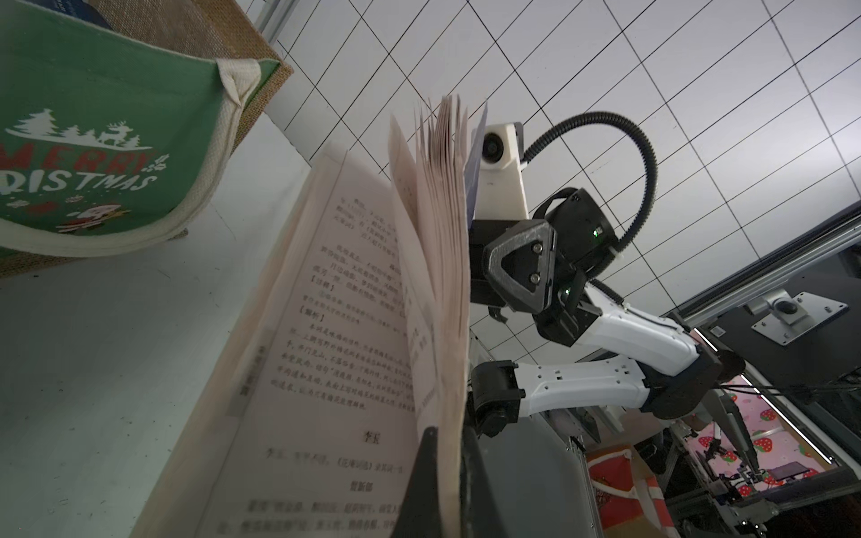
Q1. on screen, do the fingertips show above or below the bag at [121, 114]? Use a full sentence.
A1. In the image, the fingertips are below the bag at [121, 114].

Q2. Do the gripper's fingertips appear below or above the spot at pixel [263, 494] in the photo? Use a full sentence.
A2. The gripper's fingertips appear above the spot at pixel [263, 494] in the photo.

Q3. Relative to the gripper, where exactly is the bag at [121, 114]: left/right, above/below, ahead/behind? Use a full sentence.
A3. From the current fingertip position, the bag at [121, 114] is reached by moving 19.2 cm left, 8.4 cm up and 13.7 cm forward.

